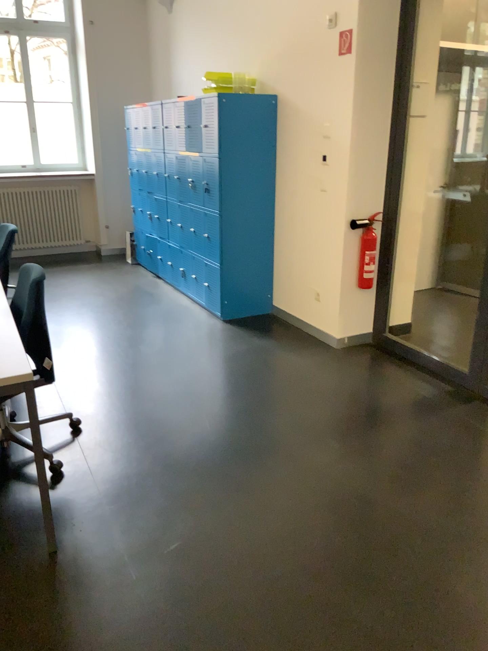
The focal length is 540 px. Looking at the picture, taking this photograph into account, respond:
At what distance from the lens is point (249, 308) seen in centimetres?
460

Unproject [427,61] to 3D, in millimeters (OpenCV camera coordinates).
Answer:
(1241, -1734, 3650)

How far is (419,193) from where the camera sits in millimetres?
3980

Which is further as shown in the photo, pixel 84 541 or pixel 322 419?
pixel 322 419

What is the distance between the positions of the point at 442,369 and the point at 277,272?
5.31ft

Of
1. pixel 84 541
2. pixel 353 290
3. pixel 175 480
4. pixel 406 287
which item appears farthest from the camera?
pixel 406 287

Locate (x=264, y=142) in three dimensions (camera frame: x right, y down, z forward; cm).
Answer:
(17, -138, 423)

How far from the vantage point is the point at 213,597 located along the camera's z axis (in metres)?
1.79

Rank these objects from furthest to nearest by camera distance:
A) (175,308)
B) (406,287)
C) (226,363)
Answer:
(175,308) > (406,287) > (226,363)

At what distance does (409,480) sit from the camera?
2.40 meters

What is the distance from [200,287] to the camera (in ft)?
15.4

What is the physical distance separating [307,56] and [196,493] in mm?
2922

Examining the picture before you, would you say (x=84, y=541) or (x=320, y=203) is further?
(x=320, y=203)

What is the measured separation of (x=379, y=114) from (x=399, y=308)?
1441 millimetres

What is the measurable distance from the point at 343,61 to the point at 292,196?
3.44 ft

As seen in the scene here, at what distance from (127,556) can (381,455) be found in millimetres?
1267

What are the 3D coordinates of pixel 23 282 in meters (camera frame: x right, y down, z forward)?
(-1.05, -0.17, 2.59)

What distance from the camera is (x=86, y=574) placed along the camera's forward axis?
1889mm

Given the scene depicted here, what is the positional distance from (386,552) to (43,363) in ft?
4.89

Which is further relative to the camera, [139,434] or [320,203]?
[320,203]

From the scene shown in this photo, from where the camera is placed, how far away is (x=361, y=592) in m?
1.82

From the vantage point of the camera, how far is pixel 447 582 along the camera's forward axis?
186cm

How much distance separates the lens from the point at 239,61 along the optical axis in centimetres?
452
